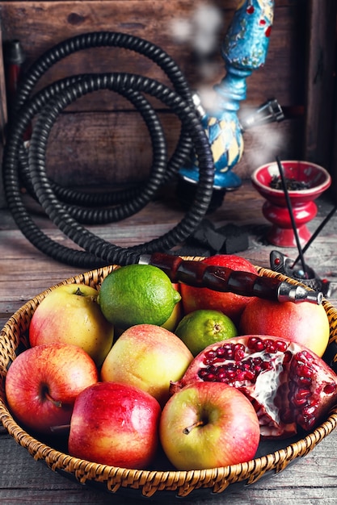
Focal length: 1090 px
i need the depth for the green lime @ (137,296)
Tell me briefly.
Maybe 862 millimetres.
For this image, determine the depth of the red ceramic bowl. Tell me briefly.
Approximately 1193 millimetres.
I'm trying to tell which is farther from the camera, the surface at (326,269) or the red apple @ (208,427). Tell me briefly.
It's the surface at (326,269).
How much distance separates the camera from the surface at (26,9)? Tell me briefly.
I'd estimate 1305 millimetres.
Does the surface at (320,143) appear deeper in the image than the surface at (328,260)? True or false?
true
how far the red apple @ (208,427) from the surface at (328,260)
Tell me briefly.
Somewhere around 494 millimetres.
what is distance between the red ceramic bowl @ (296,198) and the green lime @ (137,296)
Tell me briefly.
Approximately 381 millimetres.
